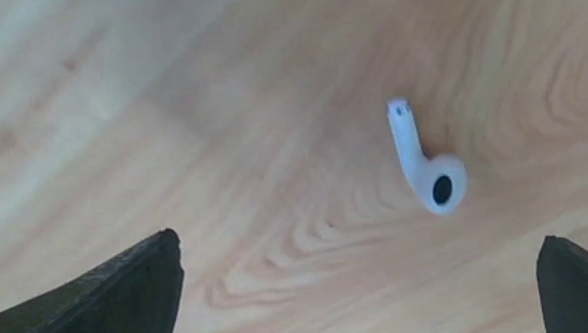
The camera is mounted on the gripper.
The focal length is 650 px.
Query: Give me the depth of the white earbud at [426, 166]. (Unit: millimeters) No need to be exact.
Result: Approximately 166 millimetres.
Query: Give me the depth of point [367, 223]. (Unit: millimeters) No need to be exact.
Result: Approximately 187 millimetres.
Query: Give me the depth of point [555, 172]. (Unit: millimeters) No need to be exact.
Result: Approximately 163 millimetres.
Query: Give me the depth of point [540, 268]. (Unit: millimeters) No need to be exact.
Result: Approximately 142 millimetres.
